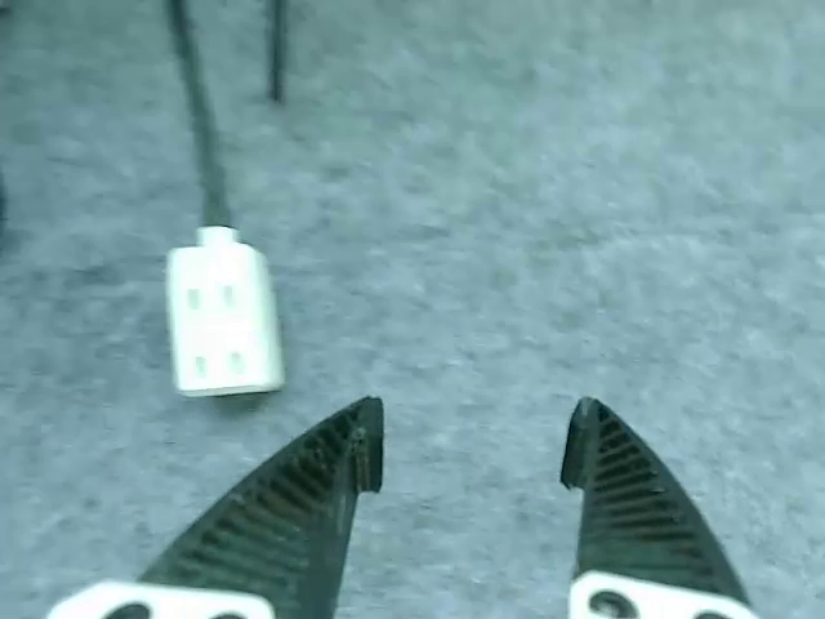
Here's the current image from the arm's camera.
Input: Depth of the angled white plug seen at <224, 332> from the viewer? In centimeters, please.
Output: 19.4 cm.
Input: Please tell me how long the angled white plug seen at <224, 332> is. In centimeters, please.
Output: 5.9 cm.
